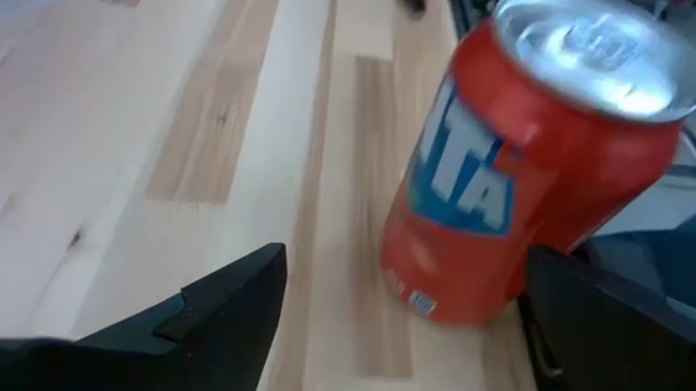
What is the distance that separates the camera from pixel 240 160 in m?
0.214

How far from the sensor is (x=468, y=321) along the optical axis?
16.9cm

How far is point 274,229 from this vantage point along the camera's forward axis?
193mm

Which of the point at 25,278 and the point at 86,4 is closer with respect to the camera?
the point at 25,278

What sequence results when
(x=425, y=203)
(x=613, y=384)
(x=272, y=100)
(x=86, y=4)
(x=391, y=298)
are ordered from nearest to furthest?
(x=613, y=384), (x=425, y=203), (x=391, y=298), (x=272, y=100), (x=86, y=4)

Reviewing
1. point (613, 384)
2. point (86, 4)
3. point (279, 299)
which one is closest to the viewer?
point (613, 384)

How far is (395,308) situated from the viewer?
179 millimetres

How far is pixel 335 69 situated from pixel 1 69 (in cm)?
18.5

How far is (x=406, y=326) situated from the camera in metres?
0.175

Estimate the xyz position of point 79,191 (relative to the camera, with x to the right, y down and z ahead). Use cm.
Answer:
(-12.3, -0.2, 19.0)

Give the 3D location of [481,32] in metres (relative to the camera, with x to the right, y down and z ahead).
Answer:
(0.036, -0.044, 0.107)

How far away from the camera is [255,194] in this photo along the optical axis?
0.667ft

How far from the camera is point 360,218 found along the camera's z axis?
8.05 inches

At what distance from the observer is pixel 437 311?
0.165m

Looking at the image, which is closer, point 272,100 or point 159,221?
point 159,221

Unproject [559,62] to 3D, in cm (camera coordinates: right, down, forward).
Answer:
(5.2, -3.3, 9.6)

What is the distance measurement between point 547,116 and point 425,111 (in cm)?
17.2

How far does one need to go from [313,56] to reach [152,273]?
174 mm

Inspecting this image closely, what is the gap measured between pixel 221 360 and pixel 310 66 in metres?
0.228

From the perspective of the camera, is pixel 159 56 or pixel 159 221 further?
pixel 159 56

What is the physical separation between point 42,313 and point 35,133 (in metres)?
0.096

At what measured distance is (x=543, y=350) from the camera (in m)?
0.171

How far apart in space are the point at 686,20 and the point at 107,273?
324.6cm
